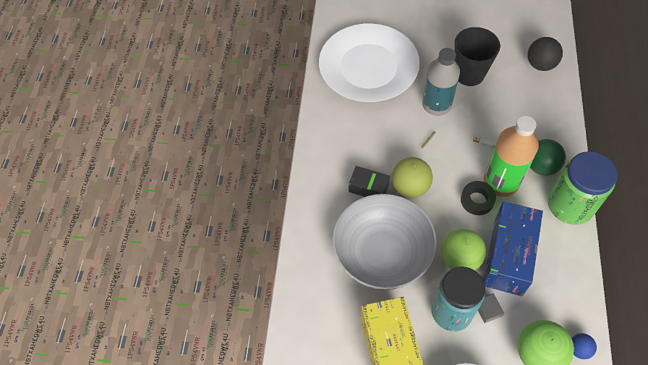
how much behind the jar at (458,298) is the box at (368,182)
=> approx. 0.202 m
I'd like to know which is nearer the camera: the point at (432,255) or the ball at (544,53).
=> the point at (432,255)
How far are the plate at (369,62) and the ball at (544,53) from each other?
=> approx. 0.343 m
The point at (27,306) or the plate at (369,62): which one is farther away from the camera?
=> the point at (27,306)
